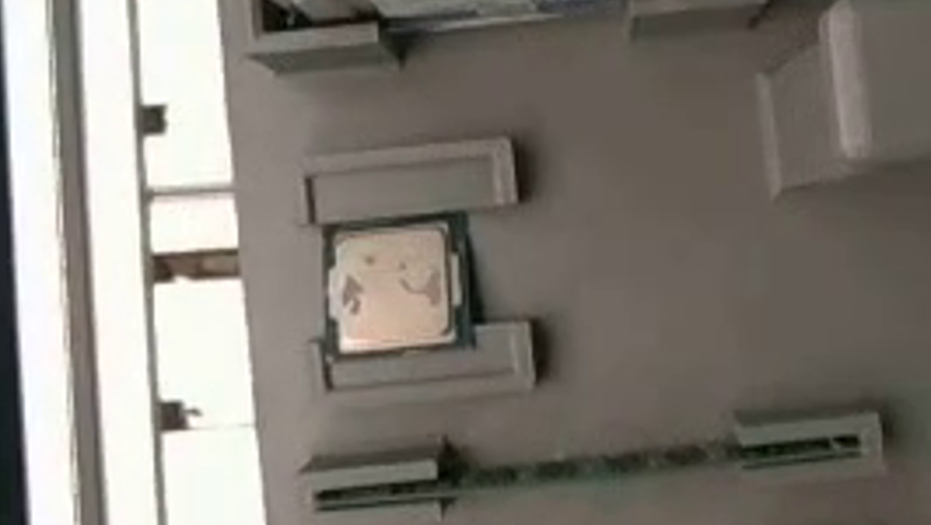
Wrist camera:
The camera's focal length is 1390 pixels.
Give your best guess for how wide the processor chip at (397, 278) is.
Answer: About 1.4 inches.
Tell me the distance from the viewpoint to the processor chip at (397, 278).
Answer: About 14.0 inches.
